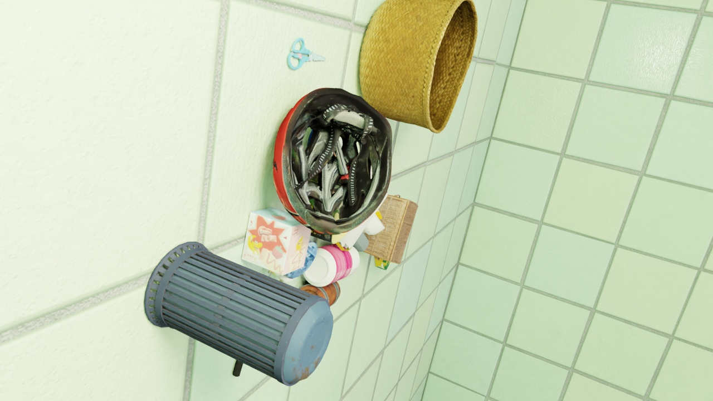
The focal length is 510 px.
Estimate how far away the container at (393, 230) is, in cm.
148.9
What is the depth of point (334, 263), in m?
1.175
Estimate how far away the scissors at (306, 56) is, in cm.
93.7
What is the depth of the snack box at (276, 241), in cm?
94.2
